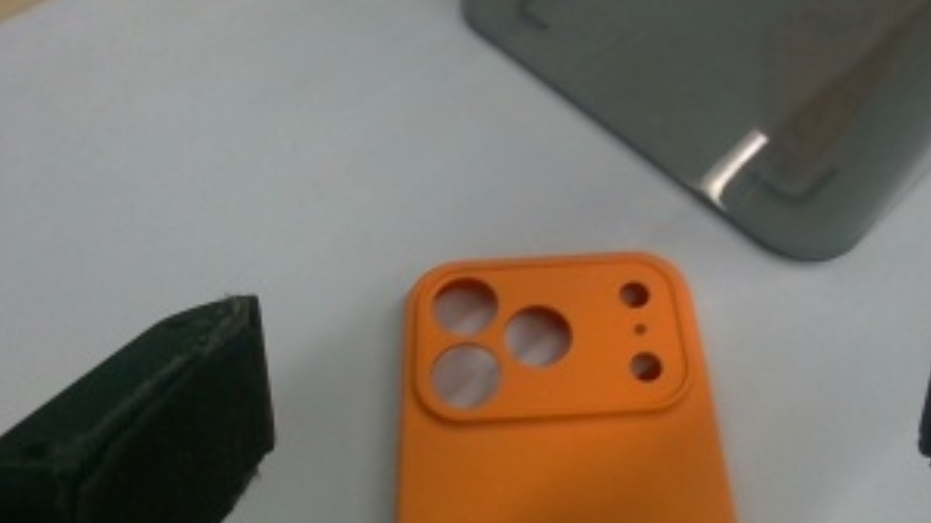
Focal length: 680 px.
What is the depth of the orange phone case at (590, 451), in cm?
15.7
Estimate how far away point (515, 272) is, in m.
0.179
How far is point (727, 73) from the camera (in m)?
0.164
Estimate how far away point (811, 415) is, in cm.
17.4
